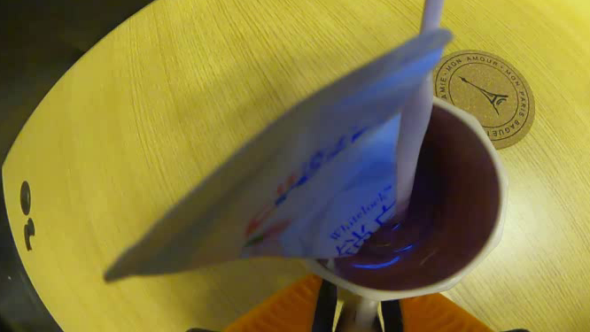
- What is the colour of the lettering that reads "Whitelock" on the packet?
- Blue.
- Is the pale wood-grain counter seen at column 194, row 88 at a shallower depth than the tower emblem seen at column 489, row 95?
- no
- What distance is point column 507, row 2 from the camera at (cm)? Roughly is fine.
- 19 centimeters
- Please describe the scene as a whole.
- A cup stands on a yellowish wood-grain table, with a pale printed packet and a light-coloured, stick-like object extending out of it. A round coaster bearing an Eiffel Tower design lies beside the cup. Orange and black parts, apparently belonging to the gripper, are visible at the bottom edge, and the area beyond the table is dark.
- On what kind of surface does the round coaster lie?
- It lies on a yellowish tabletop with a wood-grain pattern and a curved edge.
